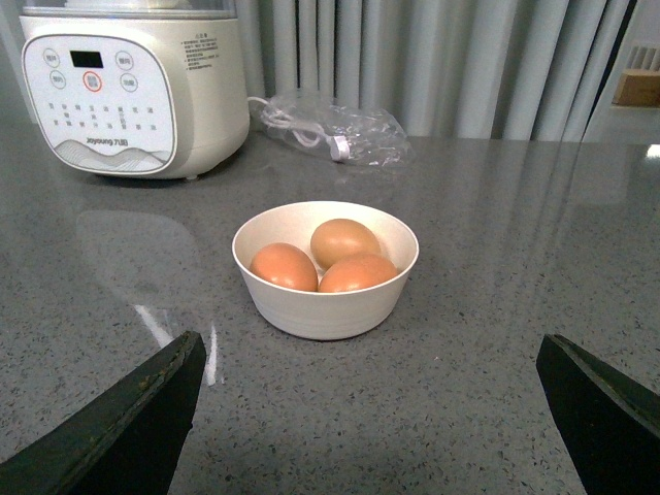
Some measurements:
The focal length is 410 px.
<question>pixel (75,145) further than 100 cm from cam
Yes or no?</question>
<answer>No</answer>
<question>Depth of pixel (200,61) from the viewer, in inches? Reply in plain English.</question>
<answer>Pixel (200,61) appears at a camera distance of 16.2 in.</answer>
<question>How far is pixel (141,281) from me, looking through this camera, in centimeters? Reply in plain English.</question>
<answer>The distance from the camera to pixel (141,281) is 30.7 cm.</answer>
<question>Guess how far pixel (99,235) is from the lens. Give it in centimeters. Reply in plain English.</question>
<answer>The range from the camera to pixel (99,235) is 36.7 cm.</answer>
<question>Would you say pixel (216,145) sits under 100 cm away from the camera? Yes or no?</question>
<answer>Yes</answer>
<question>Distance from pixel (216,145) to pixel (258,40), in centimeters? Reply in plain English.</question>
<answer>Pixel (216,145) lies at a distance from pixel (258,40) of about 25.9 cm.</answer>
